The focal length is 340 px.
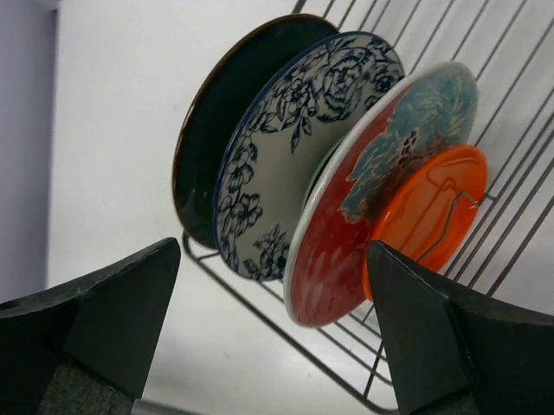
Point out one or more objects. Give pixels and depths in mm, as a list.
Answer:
- dark teal plate [227, 121]: 221 mm
- red-and-teal plate [346, 251]: 252 mm
- rack [260, 307]: 424 mm
- small orange plate [433, 212]: 255 mm
- blue-and-white patterned plate [277, 156]: 246 mm

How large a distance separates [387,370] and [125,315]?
328mm

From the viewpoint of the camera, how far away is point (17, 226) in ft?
2.01

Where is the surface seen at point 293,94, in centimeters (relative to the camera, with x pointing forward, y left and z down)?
(22.4, -0.5, -7.3)

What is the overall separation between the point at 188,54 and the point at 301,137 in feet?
1.14

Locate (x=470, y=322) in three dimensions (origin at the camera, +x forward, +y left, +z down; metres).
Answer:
(0.067, -0.037, 0.023)

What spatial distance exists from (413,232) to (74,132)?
618 mm

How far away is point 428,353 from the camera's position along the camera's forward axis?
8.6 centimetres

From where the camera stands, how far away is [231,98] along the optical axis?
0.22 meters

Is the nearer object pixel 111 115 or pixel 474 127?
pixel 474 127

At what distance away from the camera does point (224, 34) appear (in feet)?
1.58

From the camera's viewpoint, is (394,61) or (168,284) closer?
(168,284)

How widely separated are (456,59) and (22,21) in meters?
0.76

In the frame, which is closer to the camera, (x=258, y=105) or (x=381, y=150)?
(x=258, y=105)

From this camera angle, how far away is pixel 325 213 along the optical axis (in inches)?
8.17

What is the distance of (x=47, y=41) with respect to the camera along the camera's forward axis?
2.209ft

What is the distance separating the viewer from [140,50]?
1.814 ft

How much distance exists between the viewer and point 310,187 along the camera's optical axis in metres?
0.28
